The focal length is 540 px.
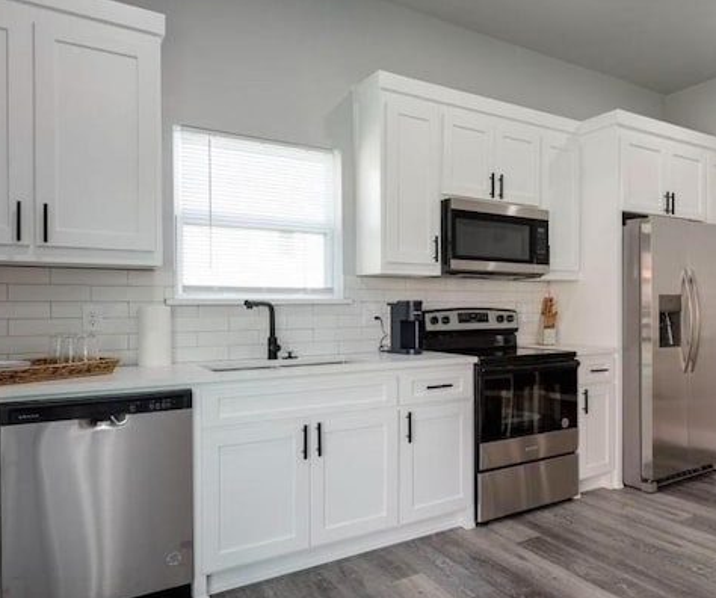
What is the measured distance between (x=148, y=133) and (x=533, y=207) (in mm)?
2442

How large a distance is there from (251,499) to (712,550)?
225cm

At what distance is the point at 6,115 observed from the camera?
2.08 m

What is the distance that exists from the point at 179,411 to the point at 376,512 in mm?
1123

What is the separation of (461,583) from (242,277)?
1.87m

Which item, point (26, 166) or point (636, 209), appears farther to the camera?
point (636, 209)

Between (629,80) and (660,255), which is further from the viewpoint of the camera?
(629,80)

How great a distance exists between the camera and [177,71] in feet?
9.14

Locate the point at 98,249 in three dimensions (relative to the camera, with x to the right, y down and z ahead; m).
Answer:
(-1.09, -0.20, 2.26)

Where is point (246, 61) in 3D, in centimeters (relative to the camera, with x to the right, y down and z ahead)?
(-61, -129, 298)

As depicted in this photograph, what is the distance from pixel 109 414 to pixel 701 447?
382cm

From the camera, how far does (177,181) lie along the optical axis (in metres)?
2.80

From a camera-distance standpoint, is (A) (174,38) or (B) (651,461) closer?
(A) (174,38)

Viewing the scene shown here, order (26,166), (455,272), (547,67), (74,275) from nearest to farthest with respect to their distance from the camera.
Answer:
(26,166), (74,275), (455,272), (547,67)

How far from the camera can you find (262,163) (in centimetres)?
306

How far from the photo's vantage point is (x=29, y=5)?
212cm

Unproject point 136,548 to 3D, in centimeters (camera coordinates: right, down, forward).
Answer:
(-84, 95, 201)

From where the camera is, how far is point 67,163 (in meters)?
2.18

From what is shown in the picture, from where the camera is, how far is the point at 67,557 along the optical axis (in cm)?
187

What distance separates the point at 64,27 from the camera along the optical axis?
7.16ft

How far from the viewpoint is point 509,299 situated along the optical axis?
13.1 ft

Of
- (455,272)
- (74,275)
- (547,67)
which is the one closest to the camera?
(74,275)

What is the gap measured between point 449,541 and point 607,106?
148 inches
